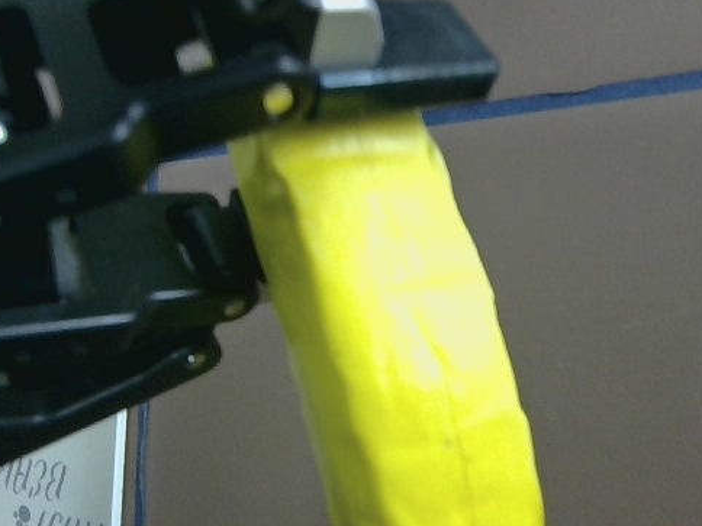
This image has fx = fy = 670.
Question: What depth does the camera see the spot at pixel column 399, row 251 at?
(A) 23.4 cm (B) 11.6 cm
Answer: B

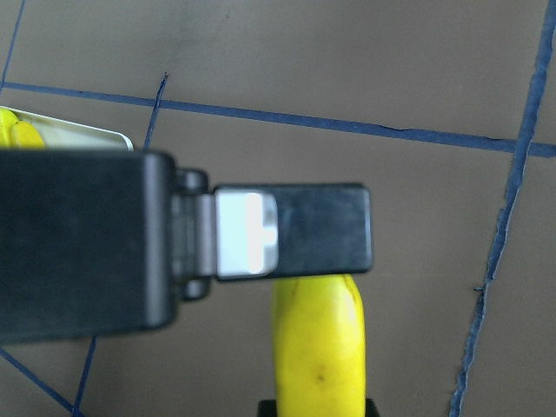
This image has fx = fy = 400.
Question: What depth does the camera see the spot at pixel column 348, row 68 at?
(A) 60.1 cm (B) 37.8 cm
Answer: B

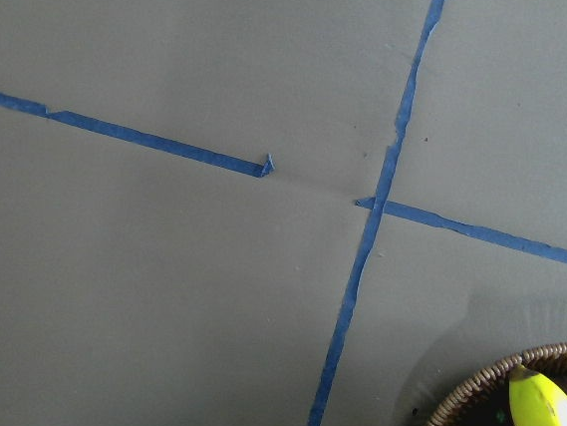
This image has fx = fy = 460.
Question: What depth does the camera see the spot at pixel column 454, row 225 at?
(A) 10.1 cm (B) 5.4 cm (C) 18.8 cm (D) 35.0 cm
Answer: D

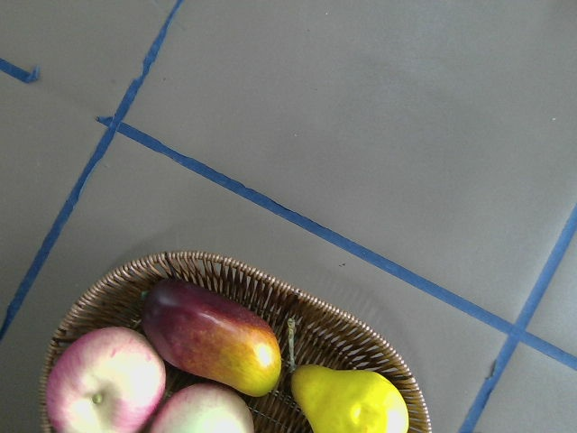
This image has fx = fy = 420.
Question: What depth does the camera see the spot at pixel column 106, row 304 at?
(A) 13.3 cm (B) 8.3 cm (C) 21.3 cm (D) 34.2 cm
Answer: D

